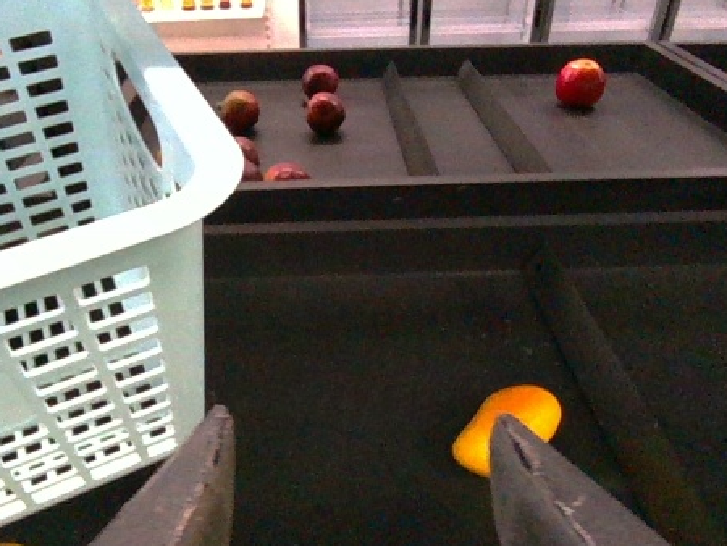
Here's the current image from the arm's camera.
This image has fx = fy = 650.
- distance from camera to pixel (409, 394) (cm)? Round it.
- 68 cm
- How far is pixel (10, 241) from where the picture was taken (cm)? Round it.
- 45 cm
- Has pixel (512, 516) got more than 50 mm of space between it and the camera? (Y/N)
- Y
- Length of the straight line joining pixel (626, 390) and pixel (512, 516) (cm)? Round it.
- 62 cm
